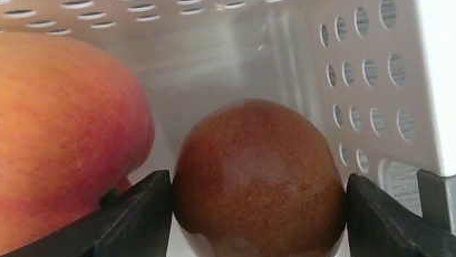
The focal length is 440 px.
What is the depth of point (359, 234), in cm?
12.2
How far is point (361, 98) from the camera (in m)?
0.13
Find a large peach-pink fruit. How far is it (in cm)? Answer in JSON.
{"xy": [18, 143], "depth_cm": 9.1}
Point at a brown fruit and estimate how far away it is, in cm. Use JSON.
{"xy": [256, 191], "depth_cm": 11.5}
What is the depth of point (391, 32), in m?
0.11
